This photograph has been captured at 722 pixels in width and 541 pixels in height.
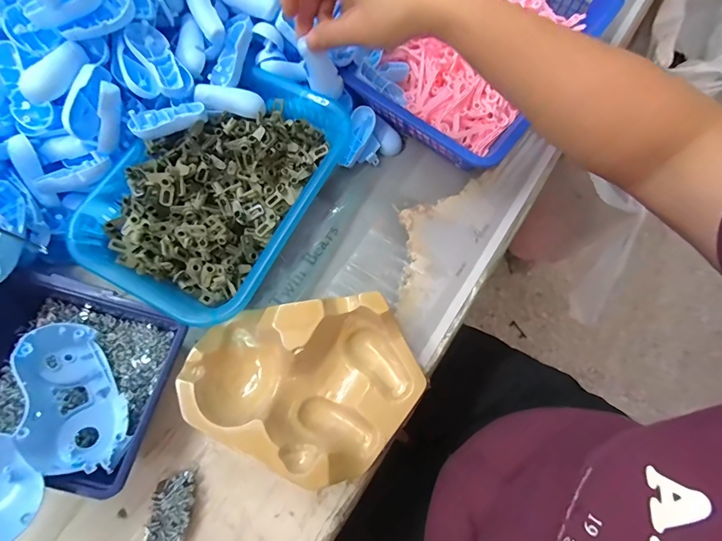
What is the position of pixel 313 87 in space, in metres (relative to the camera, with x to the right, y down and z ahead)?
(-0.049, -0.189, 0.385)

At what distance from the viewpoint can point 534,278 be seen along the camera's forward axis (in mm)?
1102

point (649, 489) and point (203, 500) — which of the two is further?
point (203, 500)

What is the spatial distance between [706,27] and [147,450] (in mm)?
1383

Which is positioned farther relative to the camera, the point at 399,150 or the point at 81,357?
the point at 399,150

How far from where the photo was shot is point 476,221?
0.40 meters

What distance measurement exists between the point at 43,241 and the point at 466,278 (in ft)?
1.33

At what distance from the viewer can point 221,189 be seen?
1.177 feet

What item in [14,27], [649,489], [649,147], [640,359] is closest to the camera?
[649,489]

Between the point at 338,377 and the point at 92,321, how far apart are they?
231mm

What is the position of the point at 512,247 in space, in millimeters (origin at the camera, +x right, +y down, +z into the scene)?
(451, -69, 1117)

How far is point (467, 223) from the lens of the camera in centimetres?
40.1

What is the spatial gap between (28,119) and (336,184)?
0.949 feet

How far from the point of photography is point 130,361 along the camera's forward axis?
342 millimetres

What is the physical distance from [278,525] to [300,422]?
9.0 cm

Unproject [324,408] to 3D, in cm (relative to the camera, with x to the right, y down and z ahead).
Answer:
(-3.2, 12.1, 32.9)

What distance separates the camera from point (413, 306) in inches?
14.74

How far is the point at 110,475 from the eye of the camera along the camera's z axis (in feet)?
0.92

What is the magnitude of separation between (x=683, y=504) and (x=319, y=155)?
0.36 metres

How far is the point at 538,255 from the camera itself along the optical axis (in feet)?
3.58

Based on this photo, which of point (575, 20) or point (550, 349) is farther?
point (550, 349)

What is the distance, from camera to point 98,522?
0.32m

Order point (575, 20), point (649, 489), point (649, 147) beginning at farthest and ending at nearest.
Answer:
point (575, 20)
point (649, 147)
point (649, 489)
